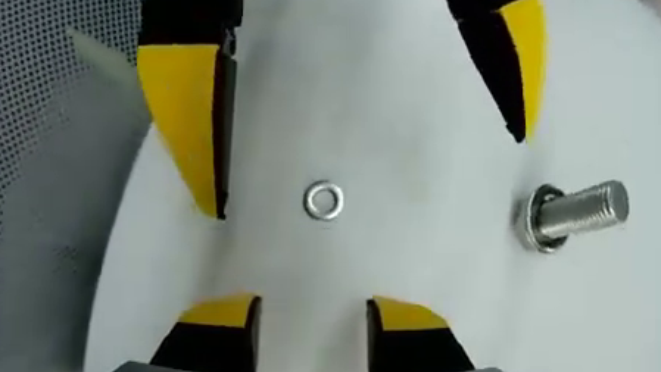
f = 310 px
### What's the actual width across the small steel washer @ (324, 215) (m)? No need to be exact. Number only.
0.02

